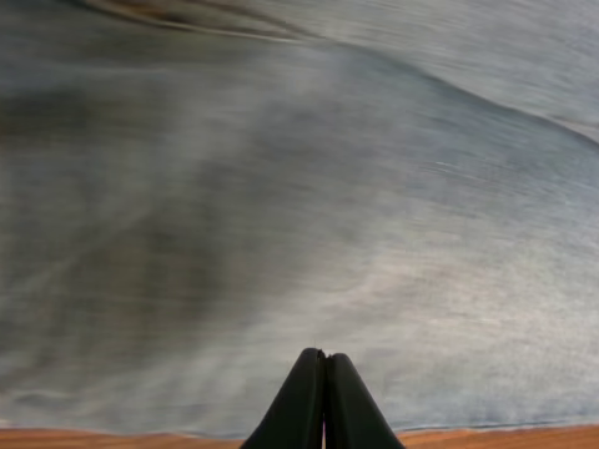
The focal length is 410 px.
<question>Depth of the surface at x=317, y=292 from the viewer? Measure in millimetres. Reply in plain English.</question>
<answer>Roughly 194 mm from the viewpoint.</answer>
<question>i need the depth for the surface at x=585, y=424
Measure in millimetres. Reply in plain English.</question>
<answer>Estimated at 274 mm.</answer>
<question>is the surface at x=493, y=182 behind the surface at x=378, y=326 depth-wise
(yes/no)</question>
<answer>No.</answer>
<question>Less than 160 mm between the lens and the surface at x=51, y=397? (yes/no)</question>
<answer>No.</answer>
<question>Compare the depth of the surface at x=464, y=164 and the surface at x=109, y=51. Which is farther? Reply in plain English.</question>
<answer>I'd go with the surface at x=464, y=164.</answer>
